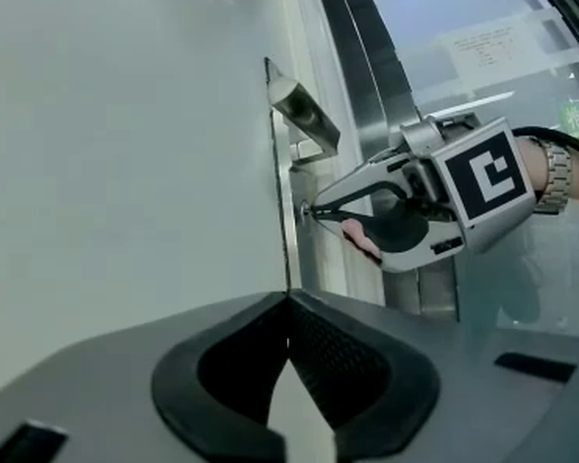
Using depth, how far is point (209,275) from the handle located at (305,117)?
about 5.3 inches
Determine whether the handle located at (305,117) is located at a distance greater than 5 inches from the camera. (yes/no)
yes
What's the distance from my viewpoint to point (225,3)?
about 7.0 inches
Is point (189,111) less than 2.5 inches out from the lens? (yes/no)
no
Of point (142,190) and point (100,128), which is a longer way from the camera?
point (142,190)
